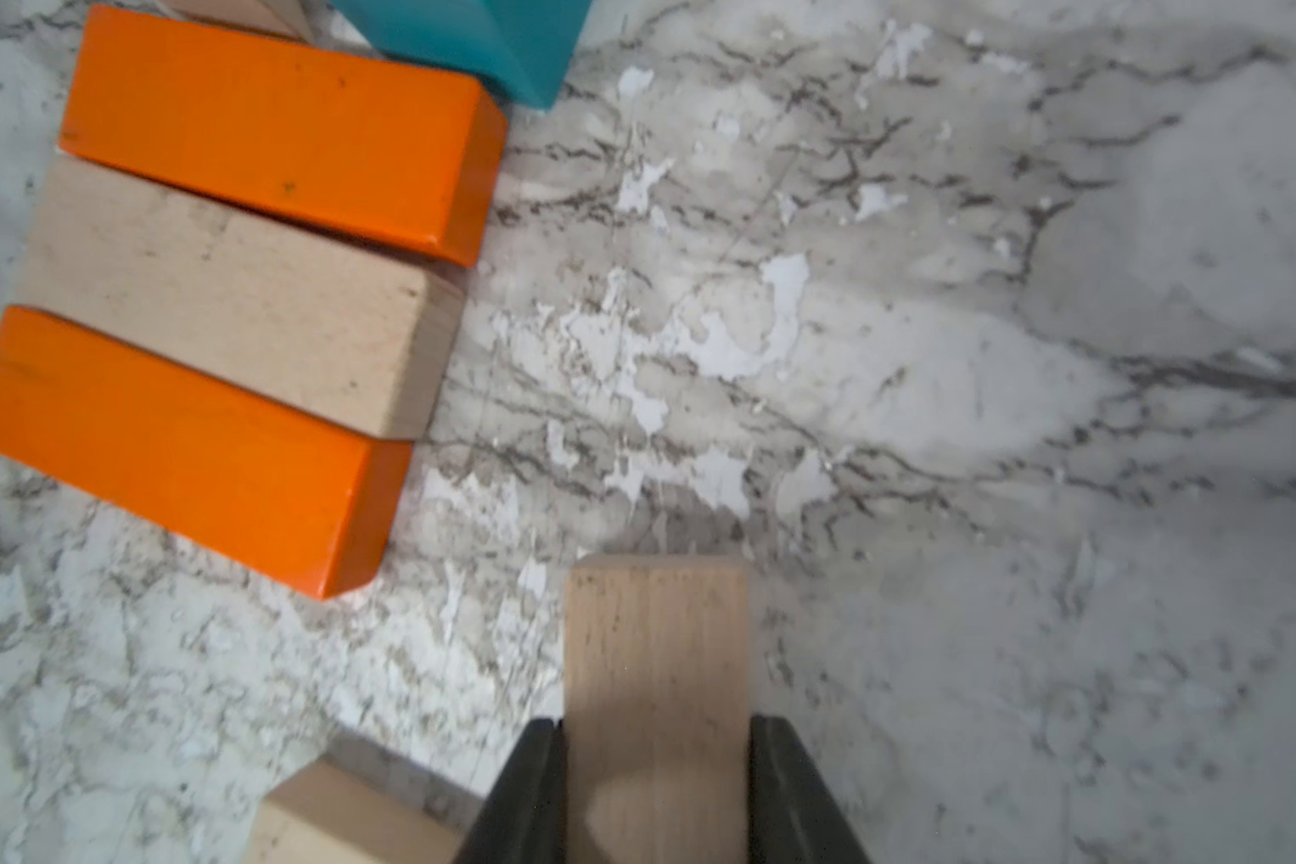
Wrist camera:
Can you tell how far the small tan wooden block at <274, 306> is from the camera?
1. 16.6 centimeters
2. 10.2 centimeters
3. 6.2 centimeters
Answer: 2.
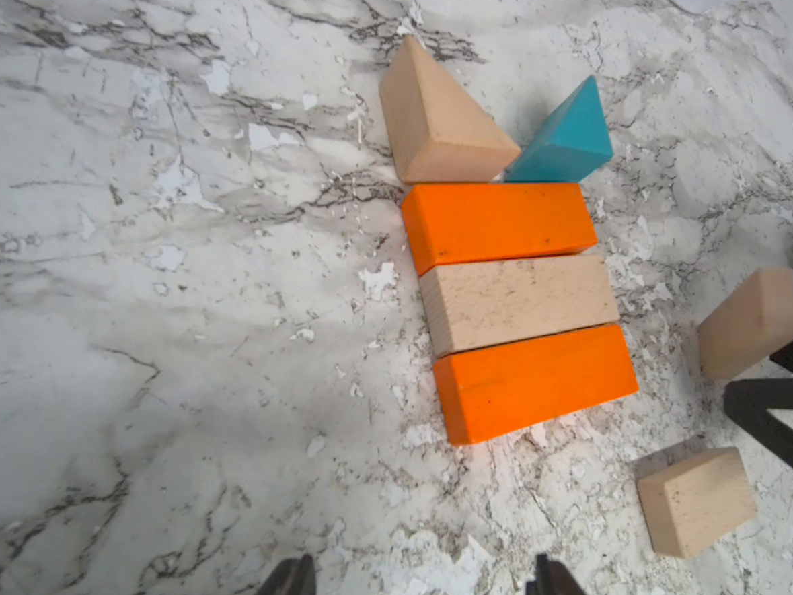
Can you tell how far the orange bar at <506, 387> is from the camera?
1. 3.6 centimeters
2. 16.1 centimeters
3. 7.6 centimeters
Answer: 2.
